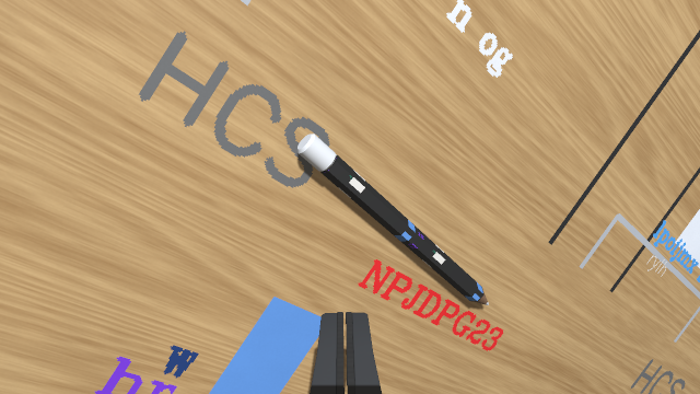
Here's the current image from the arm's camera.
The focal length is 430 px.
* **3D distance between the pencil at x=387, y=216 and point x=523, y=219:** 76 mm.
* **depth reading for point x=165, y=280:** 148 mm.
* **estimated depth of the pencil at x=387, y=216:** 163 mm.
* **point x=165, y=282 observed depth:** 148 mm.
* **point x=691, y=312 depth value:** 279 mm.
* **point x=686, y=42 depth (from camera):** 202 mm.
* **true distance point x=525, y=126 to point x=691, y=312:** 204 mm.
